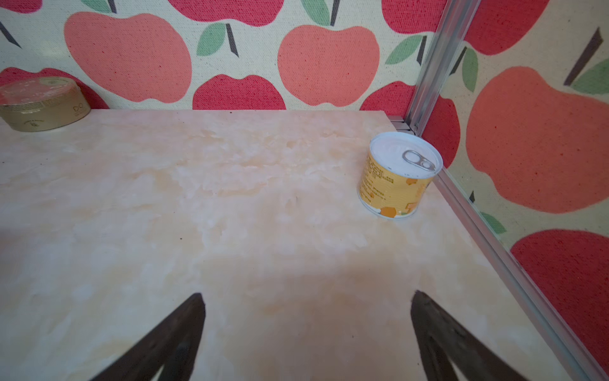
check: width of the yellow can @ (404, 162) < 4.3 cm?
No.
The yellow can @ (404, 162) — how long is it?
9.8 cm.
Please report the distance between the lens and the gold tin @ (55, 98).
31.7 cm.
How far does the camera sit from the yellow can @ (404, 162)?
22.4 cm.
